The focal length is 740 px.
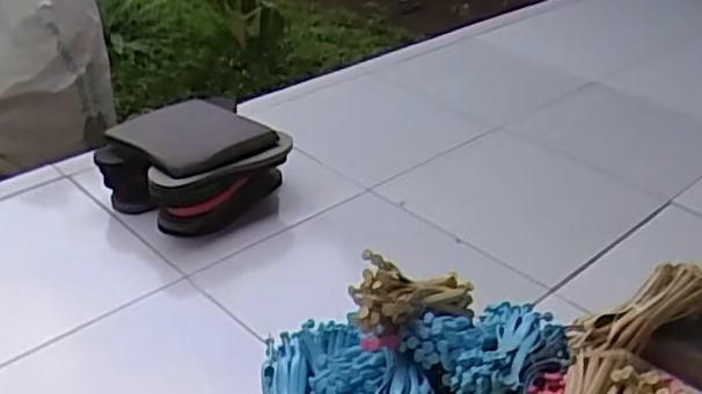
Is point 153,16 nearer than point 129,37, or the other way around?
point 129,37

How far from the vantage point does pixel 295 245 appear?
121.2 centimetres

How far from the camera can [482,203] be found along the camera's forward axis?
1431 mm

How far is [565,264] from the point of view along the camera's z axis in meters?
1.57

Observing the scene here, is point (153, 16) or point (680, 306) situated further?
point (153, 16)

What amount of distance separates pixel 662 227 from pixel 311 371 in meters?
0.74

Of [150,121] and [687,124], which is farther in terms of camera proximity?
[687,124]

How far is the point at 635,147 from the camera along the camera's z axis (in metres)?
1.64

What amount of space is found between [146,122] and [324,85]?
49.7 cm

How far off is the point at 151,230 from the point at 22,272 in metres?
0.21

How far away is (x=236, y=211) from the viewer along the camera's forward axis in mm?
1221

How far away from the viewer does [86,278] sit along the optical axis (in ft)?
3.89

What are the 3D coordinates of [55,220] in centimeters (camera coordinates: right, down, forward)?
(-49.4, 4.0, 123.0)

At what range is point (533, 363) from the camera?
0.78 m

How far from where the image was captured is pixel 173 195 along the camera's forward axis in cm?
112.9

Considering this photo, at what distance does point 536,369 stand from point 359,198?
55.5 cm

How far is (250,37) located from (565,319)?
5.078 feet

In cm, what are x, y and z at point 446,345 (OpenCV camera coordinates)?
(9.8, 15.3, 75.5)

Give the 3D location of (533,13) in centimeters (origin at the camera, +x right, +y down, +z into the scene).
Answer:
(52.0, -52.3, 210.0)

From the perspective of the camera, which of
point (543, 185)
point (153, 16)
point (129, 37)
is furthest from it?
point (153, 16)

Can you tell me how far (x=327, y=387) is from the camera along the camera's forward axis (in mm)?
807

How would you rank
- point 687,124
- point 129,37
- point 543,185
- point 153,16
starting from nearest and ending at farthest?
point 543,185, point 687,124, point 129,37, point 153,16

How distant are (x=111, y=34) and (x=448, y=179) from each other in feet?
4.22
